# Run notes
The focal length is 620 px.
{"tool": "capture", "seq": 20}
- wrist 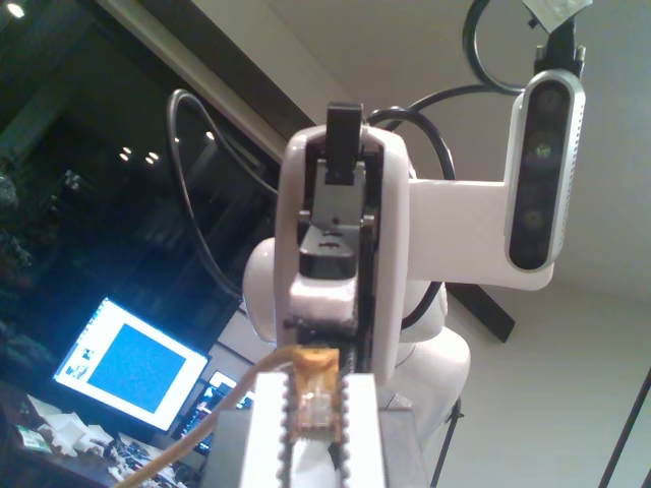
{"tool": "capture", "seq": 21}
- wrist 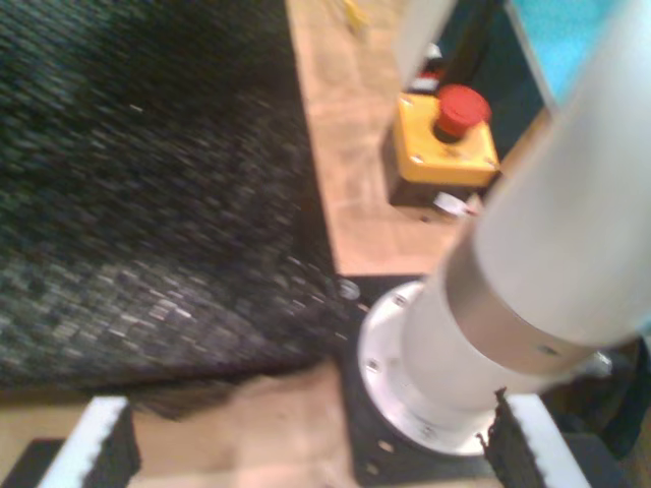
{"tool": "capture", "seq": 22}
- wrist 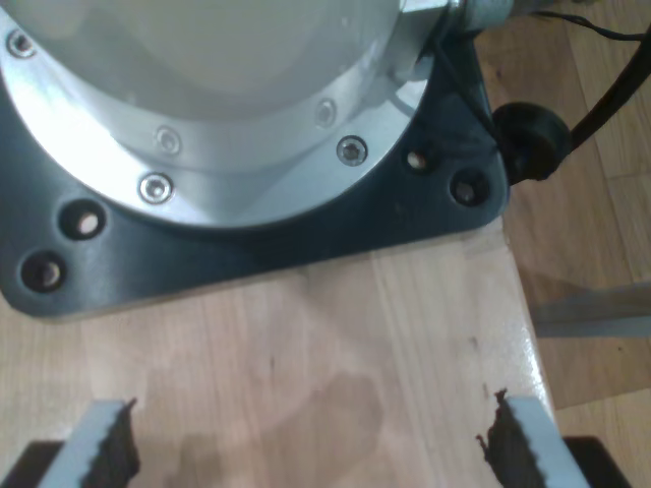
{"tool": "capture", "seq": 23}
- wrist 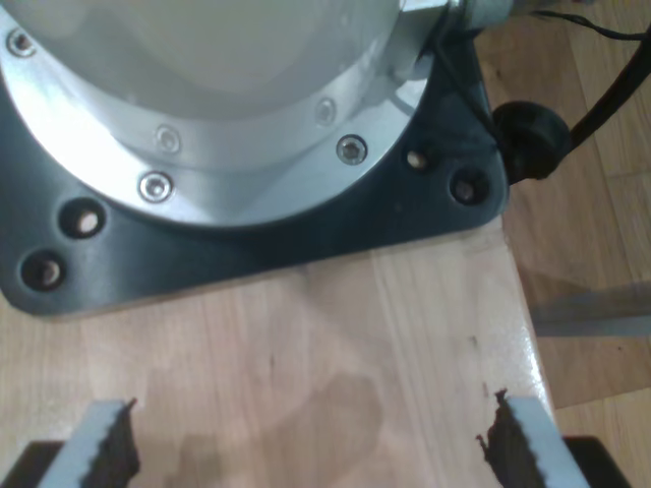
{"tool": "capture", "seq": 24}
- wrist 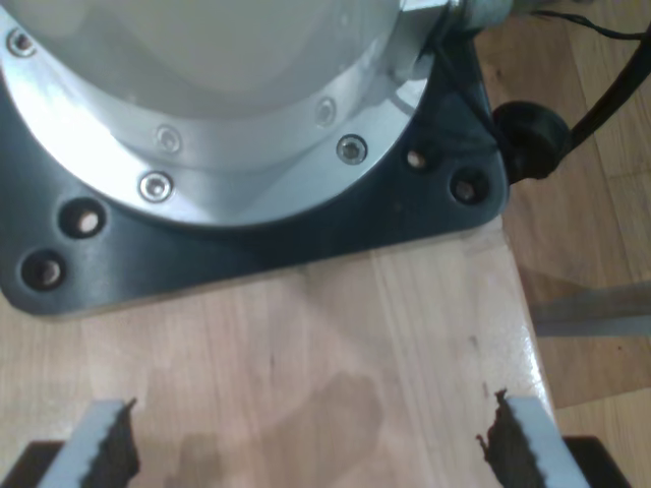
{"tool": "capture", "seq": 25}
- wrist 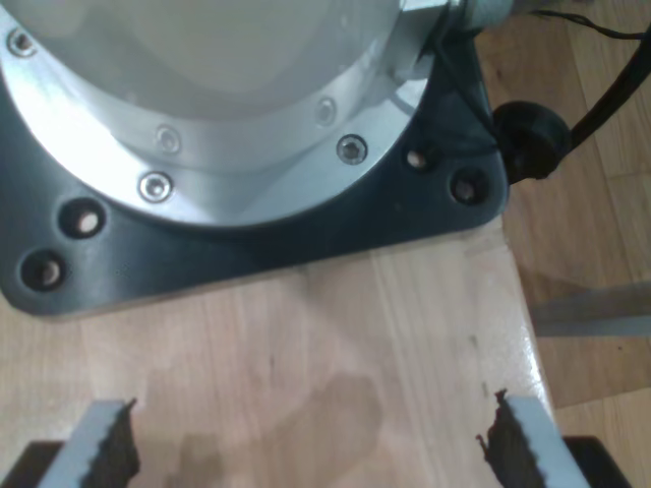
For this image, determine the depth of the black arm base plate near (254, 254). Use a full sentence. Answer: The black arm base plate near (254, 254) has a depth from the camera of 0.18 m.
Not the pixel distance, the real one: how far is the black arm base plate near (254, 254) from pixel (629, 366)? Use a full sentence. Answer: The direct distance between the black arm base plate near (254, 254) and pixel (629, 366) works out to 1.03 m.
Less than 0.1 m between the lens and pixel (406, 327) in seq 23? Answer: No
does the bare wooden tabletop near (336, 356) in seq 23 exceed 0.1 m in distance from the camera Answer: Yes
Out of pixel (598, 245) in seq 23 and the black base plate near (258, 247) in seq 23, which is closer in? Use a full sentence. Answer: In the comparison between pixel (598, 245) in seq 23 and the black base plate near (258, 247) in seq 23, the closer to the camera is the black base plate near (258, 247) in seq 23.
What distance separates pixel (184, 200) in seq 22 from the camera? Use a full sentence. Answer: Pixel (184, 200) in seq 22 lies at roughly 0.16 m from the camera.
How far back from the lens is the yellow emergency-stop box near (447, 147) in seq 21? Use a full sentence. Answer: The yellow emergency-stop box near (447, 147) in seq 21 is at a depth of 0.46 m.
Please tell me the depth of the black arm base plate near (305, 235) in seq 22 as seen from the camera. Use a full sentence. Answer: Measured from the camera, the black arm base plate near (305, 235) in seq 22 is 0.18 m away.
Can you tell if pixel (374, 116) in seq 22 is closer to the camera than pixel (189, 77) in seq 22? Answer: No
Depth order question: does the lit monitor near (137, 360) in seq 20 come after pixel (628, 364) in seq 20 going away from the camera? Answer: No
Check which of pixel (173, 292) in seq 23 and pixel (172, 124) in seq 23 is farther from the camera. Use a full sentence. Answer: Depth comparison of pixel (173, 292) in seq 23 and pixel (172, 124) in seq 23: the farther is pixel (173, 292) in seq 23.
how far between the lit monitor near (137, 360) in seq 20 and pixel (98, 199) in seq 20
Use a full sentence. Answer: The segment joining the lit monitor near (137, 360) in seq 20 and pixel (98, 199) in seq 20 has a length of 1.01 m.
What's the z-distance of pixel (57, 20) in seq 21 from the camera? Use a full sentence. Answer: Judging by eye, pixel (57, 20) in seq 21 is 0.41 m from the camera.
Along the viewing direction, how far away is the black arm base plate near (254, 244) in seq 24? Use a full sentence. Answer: The image puts the black arm base plate near (254, 244) in seq 24 at a depth of 0.18 m.
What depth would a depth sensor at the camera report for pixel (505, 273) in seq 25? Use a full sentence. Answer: Pixel (505, 273) in seq 25 has a depth from the camera of 0.19 m.
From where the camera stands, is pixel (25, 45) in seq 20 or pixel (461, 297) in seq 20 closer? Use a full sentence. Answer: Out of pixel (25, 45) in seq 20 and pixel (461, 297) in seq 20, closest to the camera is pixel (25, 45) in seq 20.
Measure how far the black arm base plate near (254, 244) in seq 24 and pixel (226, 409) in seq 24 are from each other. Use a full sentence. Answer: The Euclidean distance from the black arm base plate near (254, 244) in seq 24 to pixel (226, 409) in seq 24 measures 0.05 m.
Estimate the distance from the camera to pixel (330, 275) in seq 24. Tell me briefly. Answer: The depth of pixel (330, 275) in seq 24 is 0.18 m.
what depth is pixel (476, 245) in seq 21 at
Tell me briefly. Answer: The camera depth at pixel (476, 245) in seq 21 is 0.29 m.
